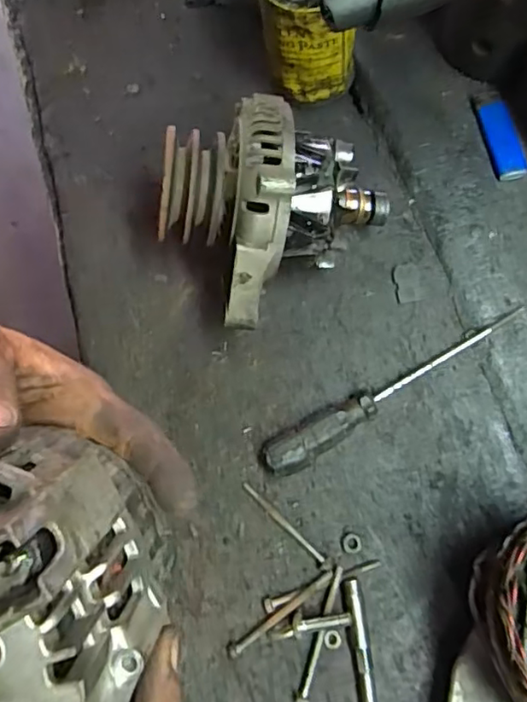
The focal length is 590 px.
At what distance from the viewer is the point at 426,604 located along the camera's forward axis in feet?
1.321

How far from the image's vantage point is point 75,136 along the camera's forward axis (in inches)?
20.08

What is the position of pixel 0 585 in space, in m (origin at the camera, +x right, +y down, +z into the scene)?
(-0.084, 0.073, 0.211)

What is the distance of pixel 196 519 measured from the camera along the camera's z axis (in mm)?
434

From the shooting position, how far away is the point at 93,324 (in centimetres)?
46.8

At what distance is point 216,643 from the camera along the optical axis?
0.414 meters

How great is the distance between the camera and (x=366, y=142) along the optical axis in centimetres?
47.9

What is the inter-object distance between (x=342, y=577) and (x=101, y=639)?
21.8 cm

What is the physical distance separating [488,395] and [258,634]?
21.8cm

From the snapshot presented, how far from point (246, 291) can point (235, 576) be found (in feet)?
0.623

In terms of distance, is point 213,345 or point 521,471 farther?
point 213,345

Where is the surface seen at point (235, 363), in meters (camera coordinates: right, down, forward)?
(-0.020, 0.007, 0.451)

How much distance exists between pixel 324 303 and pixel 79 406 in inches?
8.49

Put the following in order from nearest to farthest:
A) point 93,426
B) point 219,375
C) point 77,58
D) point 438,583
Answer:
point 93,426 → point 438,583 → point 219,375 → point 77,58

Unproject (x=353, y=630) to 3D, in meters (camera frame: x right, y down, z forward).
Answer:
(0.057, 0.170, 0.398)

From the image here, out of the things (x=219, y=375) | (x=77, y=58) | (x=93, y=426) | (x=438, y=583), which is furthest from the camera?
(x=77, y=58)

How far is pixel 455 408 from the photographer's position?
423 millimetres

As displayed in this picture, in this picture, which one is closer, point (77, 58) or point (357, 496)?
point (357, 496)

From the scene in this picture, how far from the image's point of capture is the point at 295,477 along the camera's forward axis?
43.2 cm

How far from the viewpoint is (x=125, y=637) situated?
22.9 cm

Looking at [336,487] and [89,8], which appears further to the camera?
[89,8]

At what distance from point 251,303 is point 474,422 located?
181 mm

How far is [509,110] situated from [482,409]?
250mm
